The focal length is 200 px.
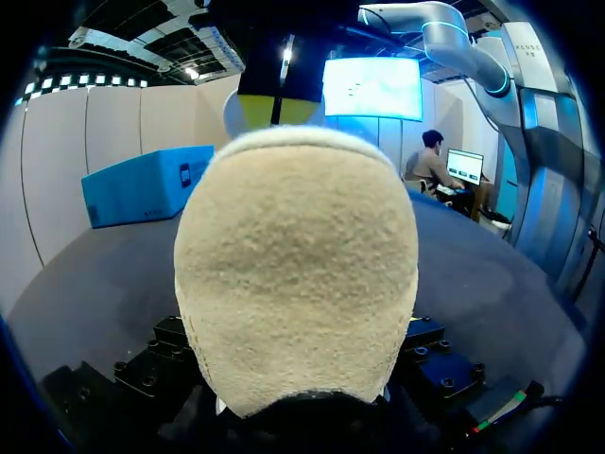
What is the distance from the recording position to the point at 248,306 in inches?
1.68

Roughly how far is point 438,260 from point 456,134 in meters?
2.847

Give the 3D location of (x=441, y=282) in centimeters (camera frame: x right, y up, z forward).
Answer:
(14.8, -5.3, 16.8)

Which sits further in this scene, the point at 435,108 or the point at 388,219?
the point at 435,108

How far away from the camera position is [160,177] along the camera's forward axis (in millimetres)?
305

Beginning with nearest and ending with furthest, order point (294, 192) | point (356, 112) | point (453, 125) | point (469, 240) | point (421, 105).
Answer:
point (294, 192)
point (469, 240)
point (421, 105)
point (356, 112)
point (453, 125)

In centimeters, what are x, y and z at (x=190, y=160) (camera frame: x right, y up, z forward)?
(-27.9, 18.1, 42.8)

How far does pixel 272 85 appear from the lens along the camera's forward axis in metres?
0.087

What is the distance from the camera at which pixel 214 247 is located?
4.2cm

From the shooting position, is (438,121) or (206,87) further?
(206,87)

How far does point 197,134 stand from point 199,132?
2.05 inches

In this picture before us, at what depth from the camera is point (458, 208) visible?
1.725 meters

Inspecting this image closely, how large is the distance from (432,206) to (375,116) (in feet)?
5.296

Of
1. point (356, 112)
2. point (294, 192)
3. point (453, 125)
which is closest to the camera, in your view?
point (294, 192)

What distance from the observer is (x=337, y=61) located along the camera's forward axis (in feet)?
4.741

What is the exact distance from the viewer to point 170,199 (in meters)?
0.339

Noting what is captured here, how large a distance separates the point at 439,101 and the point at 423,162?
47.57 inches

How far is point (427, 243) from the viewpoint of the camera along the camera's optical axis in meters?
0.244

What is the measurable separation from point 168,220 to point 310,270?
0.399 m

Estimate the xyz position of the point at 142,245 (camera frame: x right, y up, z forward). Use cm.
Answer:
(-25.2, -2.2, 24.4)

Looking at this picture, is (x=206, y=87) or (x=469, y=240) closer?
(x=469, y=240)

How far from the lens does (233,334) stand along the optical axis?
0.140 feet

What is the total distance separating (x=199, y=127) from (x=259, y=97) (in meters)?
2.810
